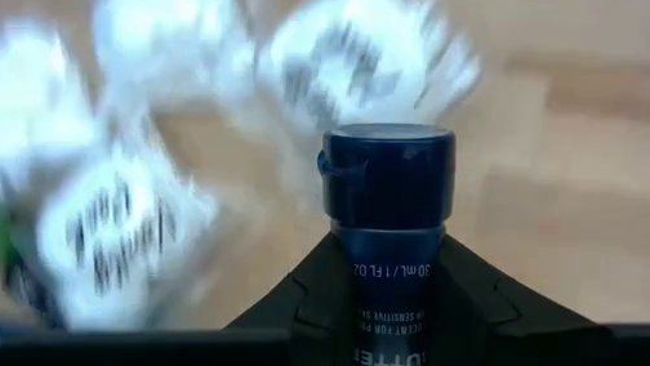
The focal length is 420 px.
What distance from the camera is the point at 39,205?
23.6cm

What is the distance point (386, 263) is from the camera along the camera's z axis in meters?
0.084

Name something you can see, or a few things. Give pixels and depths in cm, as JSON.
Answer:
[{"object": "black tube", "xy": [390, 221], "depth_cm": 8.2}, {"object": "white packets", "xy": [352, 62], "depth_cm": 17.8}]

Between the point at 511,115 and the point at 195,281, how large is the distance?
16.8 cm

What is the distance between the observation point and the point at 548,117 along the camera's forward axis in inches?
7.12

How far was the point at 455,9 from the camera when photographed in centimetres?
19.6

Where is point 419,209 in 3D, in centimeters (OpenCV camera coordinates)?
(1.9, 0.5, 8.3)

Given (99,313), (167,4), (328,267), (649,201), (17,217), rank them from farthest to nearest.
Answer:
(17,217), (167,4), (99,313), (649,201), (328,267)

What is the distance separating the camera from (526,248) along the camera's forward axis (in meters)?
0.179

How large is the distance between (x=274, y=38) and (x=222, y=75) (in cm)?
3.9

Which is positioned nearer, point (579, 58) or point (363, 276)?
point (363, 276)

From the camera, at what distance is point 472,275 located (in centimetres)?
7.6

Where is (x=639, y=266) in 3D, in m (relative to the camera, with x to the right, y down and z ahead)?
(0.131, 0.035, 0.167)

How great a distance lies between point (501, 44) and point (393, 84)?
0.058 m

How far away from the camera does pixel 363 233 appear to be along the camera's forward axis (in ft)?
0.277

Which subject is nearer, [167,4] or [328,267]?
[328,267]

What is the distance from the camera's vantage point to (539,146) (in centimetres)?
18.1

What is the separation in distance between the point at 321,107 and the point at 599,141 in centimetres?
12.2
